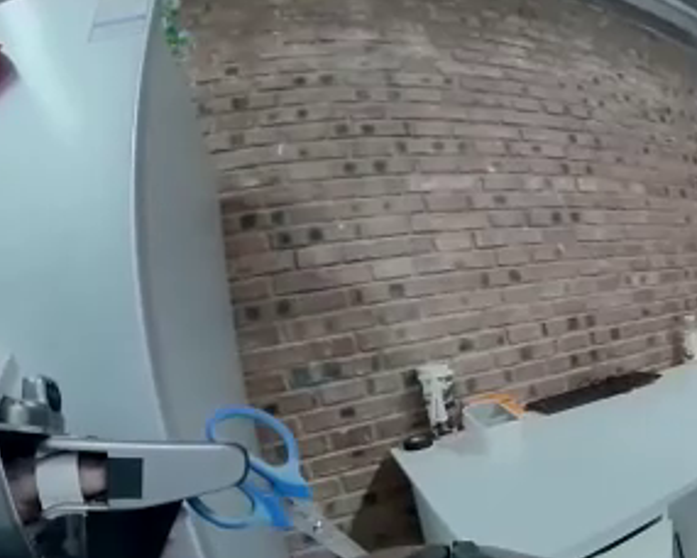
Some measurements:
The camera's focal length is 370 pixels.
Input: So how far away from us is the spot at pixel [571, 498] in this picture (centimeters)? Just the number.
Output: 39.4
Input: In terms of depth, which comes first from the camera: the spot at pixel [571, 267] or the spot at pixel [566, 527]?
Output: spot at pixel [566, 527]
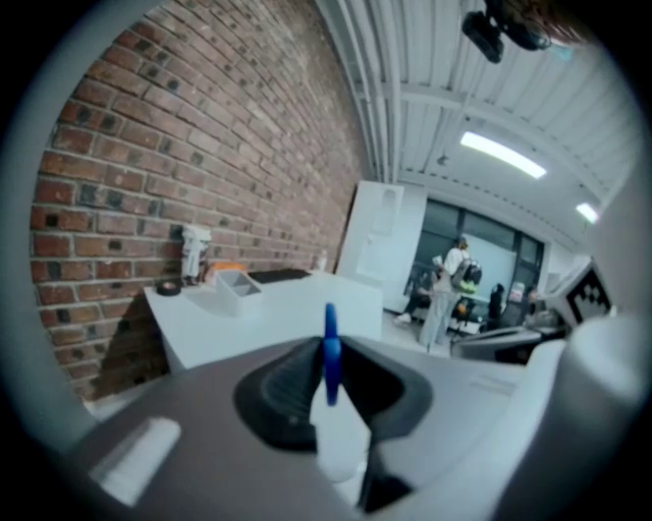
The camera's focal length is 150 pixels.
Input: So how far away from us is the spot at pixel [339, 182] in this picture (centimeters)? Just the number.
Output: 139.4
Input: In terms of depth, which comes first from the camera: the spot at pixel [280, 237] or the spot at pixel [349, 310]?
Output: spot at pixel [349, 310]
